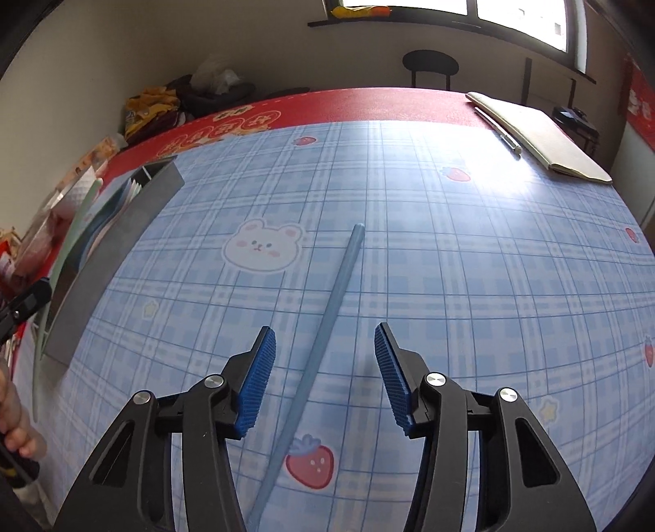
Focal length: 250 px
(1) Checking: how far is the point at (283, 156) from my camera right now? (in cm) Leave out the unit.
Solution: 26.5
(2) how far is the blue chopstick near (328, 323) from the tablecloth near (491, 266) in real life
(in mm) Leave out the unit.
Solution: 115
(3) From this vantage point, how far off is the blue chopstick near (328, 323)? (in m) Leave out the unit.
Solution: 0.141
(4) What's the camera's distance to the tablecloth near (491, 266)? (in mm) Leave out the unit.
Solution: 143
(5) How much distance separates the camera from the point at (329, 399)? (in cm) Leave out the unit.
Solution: 11.6
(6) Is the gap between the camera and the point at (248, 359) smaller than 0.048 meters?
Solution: No.
